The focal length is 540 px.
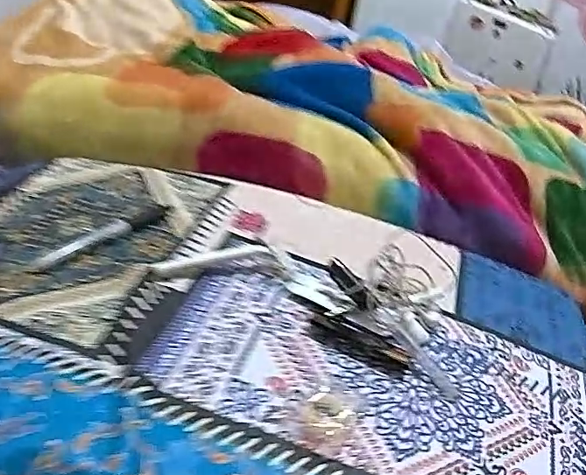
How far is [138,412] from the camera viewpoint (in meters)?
0.277

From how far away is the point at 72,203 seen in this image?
17.55 inches

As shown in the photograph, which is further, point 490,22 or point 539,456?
point 490,22

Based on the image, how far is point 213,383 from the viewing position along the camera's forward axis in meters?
0.306

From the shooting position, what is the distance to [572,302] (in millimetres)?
474

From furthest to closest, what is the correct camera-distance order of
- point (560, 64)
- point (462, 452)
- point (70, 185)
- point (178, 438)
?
point (560, 64), point (70, 185), point (462, 452), point (178, 438)

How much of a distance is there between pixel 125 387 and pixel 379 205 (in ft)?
1.129

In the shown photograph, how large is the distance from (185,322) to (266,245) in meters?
0.113

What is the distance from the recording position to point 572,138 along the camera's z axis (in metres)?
0.628

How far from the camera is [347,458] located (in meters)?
0.281

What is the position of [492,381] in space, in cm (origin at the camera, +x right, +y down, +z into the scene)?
(14.5, 9.7, 35.7)

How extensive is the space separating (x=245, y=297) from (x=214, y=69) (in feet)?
1.445

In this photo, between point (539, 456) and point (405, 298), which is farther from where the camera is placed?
point (405, 298)

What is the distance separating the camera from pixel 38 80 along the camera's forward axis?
0.575m

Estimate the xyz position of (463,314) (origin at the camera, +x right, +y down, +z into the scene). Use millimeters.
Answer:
(138, 57, 415)

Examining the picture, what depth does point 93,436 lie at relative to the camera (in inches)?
10.15

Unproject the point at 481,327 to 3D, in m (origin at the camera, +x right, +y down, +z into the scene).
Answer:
(0.151, 0.066, 0.406)

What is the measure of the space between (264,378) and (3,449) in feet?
0.526

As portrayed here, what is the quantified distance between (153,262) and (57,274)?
0.237 feet

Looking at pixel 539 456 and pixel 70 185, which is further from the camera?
pixel 70 185

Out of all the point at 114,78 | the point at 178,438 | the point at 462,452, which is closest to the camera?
the point at 178,438

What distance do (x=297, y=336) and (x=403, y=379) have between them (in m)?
0.076

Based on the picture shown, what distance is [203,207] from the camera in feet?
1.526
